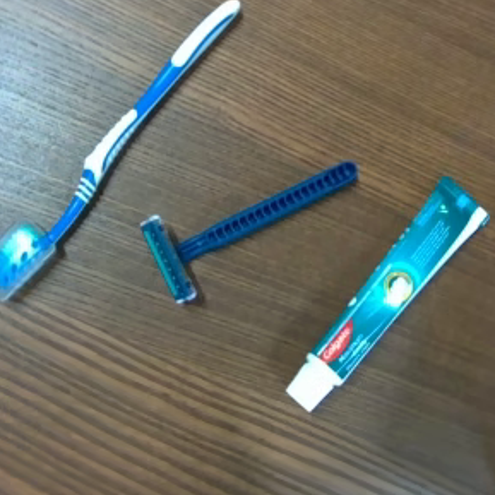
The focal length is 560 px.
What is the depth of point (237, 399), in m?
0.281
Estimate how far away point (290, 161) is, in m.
0.295
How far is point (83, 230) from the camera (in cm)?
27.6
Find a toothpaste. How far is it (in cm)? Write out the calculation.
Pixel: (449, 220)
Edge pixels: (289, 394), (468, 196)
Span in pixels = √((468 - 289)² + (394 - 196)²) = 267 px
Physical span ≈ 14.2 cm
Depth = focal length · physical span / span in pixels = 560 · 14.2 / 267 = 29.8 cm
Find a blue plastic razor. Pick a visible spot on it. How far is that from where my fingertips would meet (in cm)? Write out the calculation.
Where the fingertips would meet: at (251, 409), depth ≈ 9.5 cm
Blue plastic razor: at (334, 177), depth ≈ 28.8 cm
Forward = object depth - fingertip depth = 28.8 - 9.5 = 19.3 cm
Right of the fingertips ≈ 4.1 cm
Down from the fingertips ≈ -5.2 cm
Straight-line distance = √(forward² + right² + down²) = √(19.3² + 4.1² + (-5.2)²) = 20.4 cm
